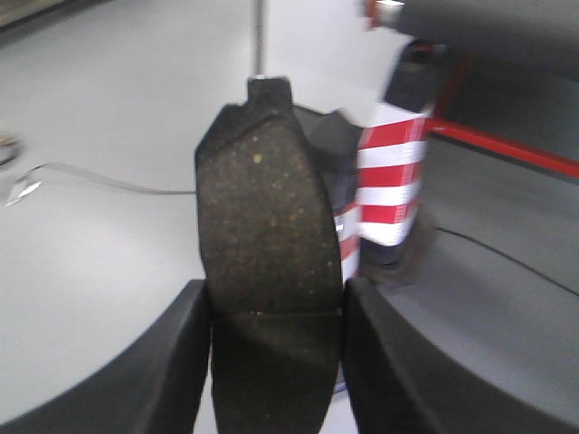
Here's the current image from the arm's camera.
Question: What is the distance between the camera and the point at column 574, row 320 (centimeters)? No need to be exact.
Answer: 128cm

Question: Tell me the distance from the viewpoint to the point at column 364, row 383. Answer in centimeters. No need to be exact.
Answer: 10cm

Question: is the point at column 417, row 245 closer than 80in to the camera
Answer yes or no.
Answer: yes

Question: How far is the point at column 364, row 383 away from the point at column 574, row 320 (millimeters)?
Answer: 1469mm

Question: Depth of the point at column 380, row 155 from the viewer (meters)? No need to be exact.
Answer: 1.17m

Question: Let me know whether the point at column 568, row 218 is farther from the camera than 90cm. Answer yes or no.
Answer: yes

